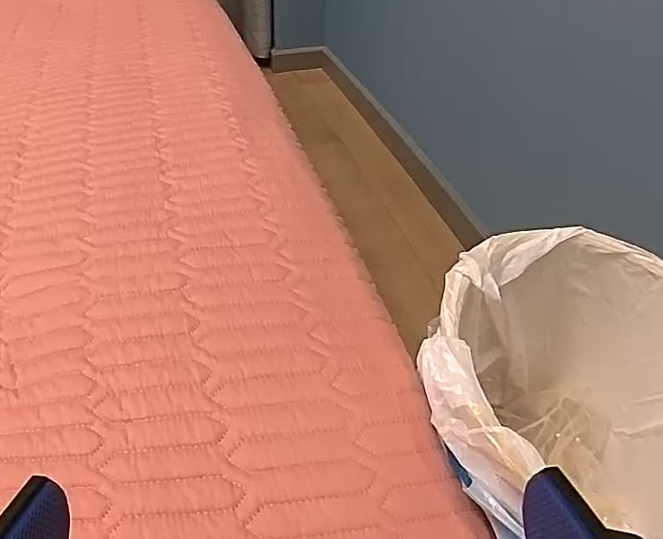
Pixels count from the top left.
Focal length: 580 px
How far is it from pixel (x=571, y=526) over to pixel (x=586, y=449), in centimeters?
~39 centimeters

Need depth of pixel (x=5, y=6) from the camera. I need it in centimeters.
~87 centimeters

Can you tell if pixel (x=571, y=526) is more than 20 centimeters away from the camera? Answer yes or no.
No

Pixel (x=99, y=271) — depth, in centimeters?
~37 centimeters

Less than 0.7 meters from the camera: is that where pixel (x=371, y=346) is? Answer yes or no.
Yes

